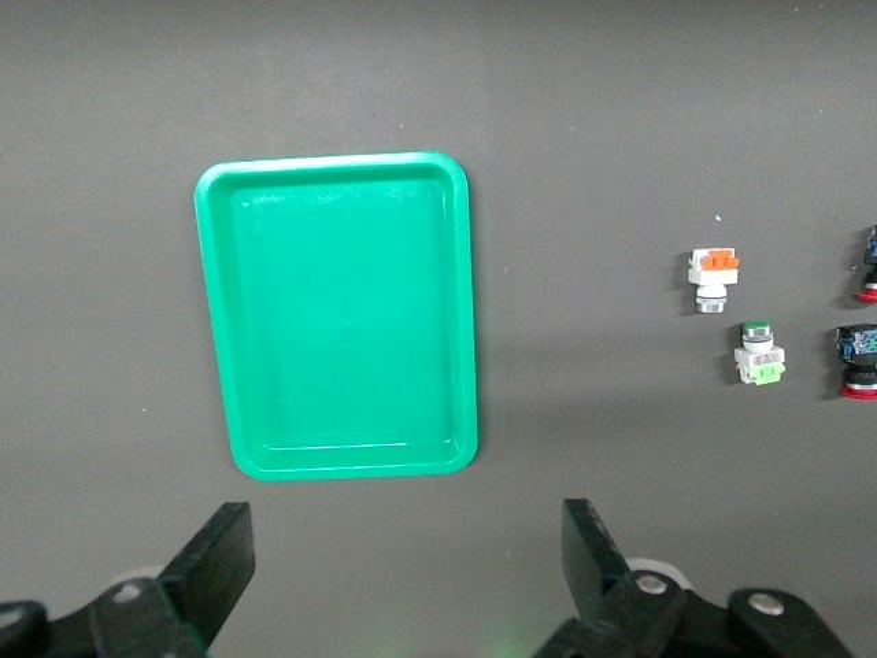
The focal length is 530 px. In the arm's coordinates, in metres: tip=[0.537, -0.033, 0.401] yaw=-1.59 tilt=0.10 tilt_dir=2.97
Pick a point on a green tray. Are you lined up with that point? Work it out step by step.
Green tray: pixel (336, 257)
Where the gripper would land: (439, 321)
Offset right in the picture ≈ -0.105 m
Offset up in the picture ≈ 0.068 m
Picture right, in the arm's axes = (cos(yaw), sin(yaw)) = (cos(-1.59), sin(-1.59)) = (-0.019, -1.000)
Picture up, in the arm's axes = (-sin(yaw), cos(yaw)) = (1.000, -0.019)
Move = offset right × picture right + offset up × picture up = -0.105 × (-0.019, -1.000) + 0.068 × (1.000, -0.019) = (0.070, 0.104) m
Target = tip + move = (0.537, -0.033) + (0.070, 0.104) = (0.607, 0.071) m
Length of the move = √(0.070² + 0.104²) = 0.125 m
Lined up (within 0.02 m)? 0.125 ≥ 0.02, so no
